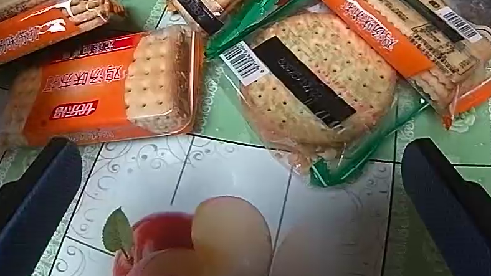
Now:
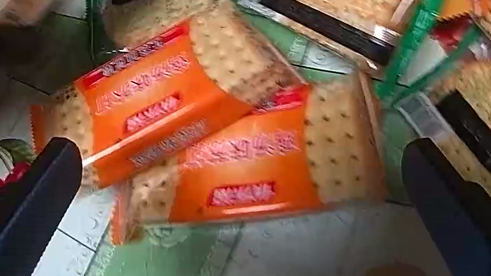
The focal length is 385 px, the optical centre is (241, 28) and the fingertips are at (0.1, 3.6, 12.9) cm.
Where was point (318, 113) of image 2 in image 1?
[143, 53]
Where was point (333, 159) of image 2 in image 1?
[145, 87]
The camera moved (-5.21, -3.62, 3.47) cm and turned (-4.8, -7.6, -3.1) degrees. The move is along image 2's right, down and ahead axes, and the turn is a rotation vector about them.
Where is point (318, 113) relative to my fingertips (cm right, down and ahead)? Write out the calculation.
Same point in image 1: (143, 53)
Lens distortion: small
With the camera's turn undone = (143, 53) rotated by (4.8, 7.6, 3.1) degrees = (196, 17)
Disparity in x = 196 - 318 = -122 px
Pixels from centre = 196 - 241 = -45 px
Depth = (focal length · move right - pixels from centre · move ahead) / disparity = (385 · (-5.21) - (-45) · 3.47) / (-122) = (-2005.85 - (-156.15)) / (-122) = -1849.7 / (-122) = 15.2 cm
Right of the camera = (x - centre x) · depth / focal length = (318 - 241) · 15.2 / 385 = 3.0 cm
Down from the camera = (y - centre y) · depth / focal length = (113 - 28) · 15.2 / 385 = 3.4 cm
From the fingertips = (right, down, depth) - fingertips = (3.0, 3.4, 15.2) - (0.1, 3.6, 12.9) = (2.9, -0.2, 2.3) cm
If I closed now, would that point be between the fingertips? no
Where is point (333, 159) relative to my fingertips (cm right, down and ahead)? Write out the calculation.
Same point in image 1: (145, 87)
Lens distortion: large, but it has little effect on this depth
With the camera's turn undone = (145, 87) rotated by (4.8, 7.6, 3.1) degrees = (196, 50)
Disparity in x = 196 - 333 = -137 px
Pixels from centre = 196 - 241 = -45 px
Depth = (focal length · move right - pixels from centre · move ahead) / disparity = (385 · (-5.21) - (-45) · 3.47) / (-137) = (-2005.85 - (-156.15)) / (-137) = -1849.7 / (-137) = 13.5 cm
Right of the camera ≈ 3.5 cm
Down from the camera ≈ 4.9 cm
From the fingertips = (right, down, depth) - fingertips = (3.5, 4.9, 13.5) - (0.1, 3.6, 12.9) = (3.4, 1.3, 0.6) cm
If I closed now, would that point be between the fingertips? maybe
